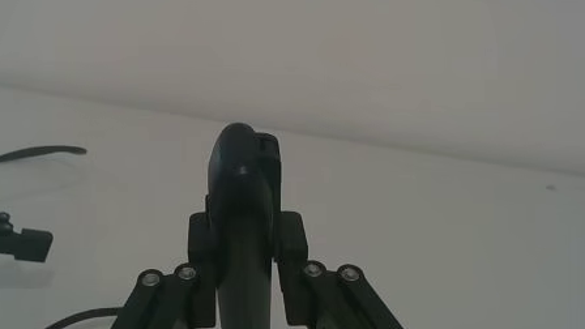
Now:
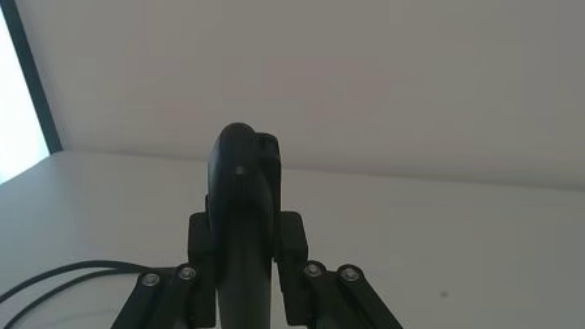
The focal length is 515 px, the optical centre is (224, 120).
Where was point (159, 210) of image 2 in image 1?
out of view
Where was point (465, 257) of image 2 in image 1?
[285, 192]
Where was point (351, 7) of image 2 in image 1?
out of view
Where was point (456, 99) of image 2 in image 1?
[300, 56]
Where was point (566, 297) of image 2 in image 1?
[359, 226]
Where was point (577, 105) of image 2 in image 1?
[397, 72]
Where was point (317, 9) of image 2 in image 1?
out of view
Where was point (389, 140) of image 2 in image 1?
[237, 89]
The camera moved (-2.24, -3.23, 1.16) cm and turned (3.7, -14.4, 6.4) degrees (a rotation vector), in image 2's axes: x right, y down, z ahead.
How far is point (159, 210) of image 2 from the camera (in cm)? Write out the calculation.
Match in image 1: out of view, so can't triangulate
Depth ≈ 60.3 cm
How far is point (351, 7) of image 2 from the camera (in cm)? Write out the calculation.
Match in image 1: out of view, so can't triangulate
Depth ≈ 56.0 cm
